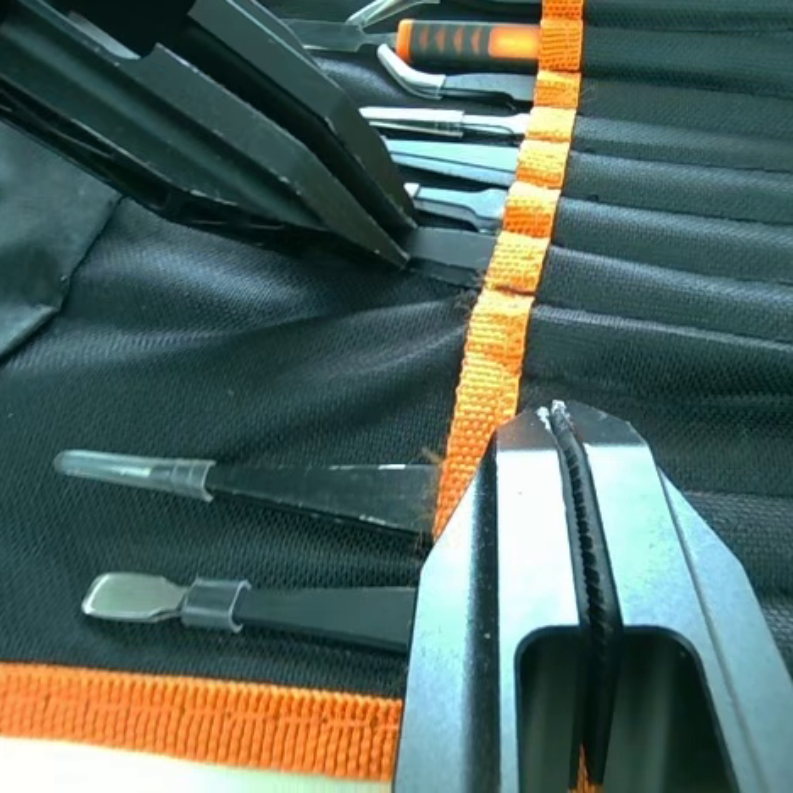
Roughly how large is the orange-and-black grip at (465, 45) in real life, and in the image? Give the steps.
Actual span ≈ 3.4 cm
Endpoints: (396, 43), (539, 48)
Span in pixels = sqrt((539 - 396)^2 + (48 - 43)^2) = 143 px
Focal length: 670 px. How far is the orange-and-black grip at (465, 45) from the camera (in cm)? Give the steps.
Distance = focal length * actual span / span in pixels = 670 * 3.4 / 143 = 15.9 cm
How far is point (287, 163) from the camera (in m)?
0.10
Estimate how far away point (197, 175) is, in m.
0.10
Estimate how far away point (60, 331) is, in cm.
12.7
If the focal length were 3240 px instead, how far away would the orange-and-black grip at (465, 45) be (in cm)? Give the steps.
Distance = focal length * actual span / span in pixels = 3240 * 3.4 / 143 = 77.0 cm
